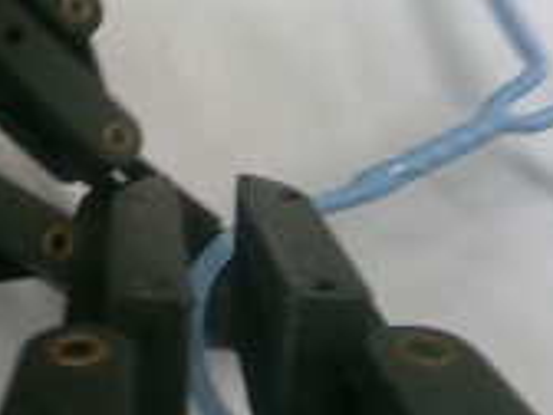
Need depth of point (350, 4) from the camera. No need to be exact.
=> About 19 cm.
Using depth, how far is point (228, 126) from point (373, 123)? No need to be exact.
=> About 3 cm.
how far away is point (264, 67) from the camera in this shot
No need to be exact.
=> About 18 cm.
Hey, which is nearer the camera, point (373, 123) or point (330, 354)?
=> Point (330, 354).
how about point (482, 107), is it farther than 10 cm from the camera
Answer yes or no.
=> Yes.
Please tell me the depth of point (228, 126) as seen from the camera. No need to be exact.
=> About 17 cm.
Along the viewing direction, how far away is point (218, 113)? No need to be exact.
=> About 18 cm.
